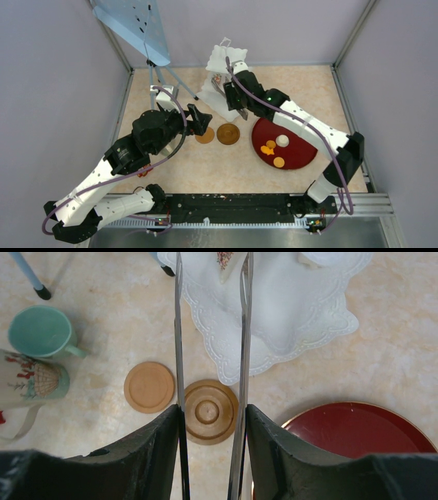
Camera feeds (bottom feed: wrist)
forward reach from the gripper tips to the cream mug at pixel (33,381)	12.3 cm.
forward reach from the gripper tips to the teal cup at pixel (38,333)	22.4 cm.
lateral correction for the teal cup at pixel (38,333)	Left.
required lateral move for the cream mug at pixel (33,381)	Left.
